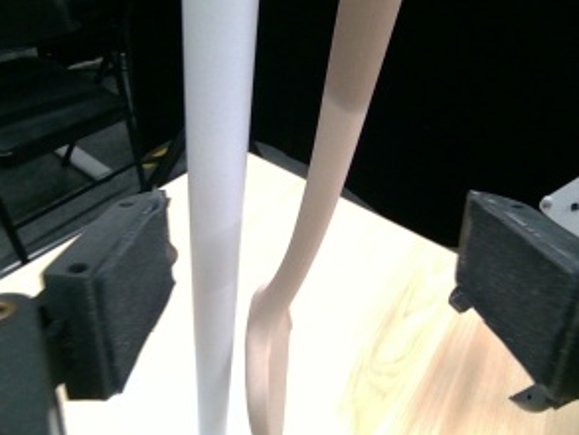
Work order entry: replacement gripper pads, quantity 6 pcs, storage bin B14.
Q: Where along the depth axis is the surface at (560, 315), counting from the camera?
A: 75 mm.
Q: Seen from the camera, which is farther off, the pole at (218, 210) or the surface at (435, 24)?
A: The surface at (435, 24).
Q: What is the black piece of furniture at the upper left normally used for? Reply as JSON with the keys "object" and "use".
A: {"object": "chair", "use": "sitting on"}
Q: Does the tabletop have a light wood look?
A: Yes, the tabletop has a pale wood-grain look.
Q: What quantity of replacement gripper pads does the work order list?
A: The work order lists 6 pcs of replacement gripper pads.
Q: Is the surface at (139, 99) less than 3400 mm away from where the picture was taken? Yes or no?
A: Yes.
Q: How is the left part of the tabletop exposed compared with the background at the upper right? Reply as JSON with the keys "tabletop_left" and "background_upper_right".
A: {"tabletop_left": "very bright, washed out", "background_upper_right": "very dark"}
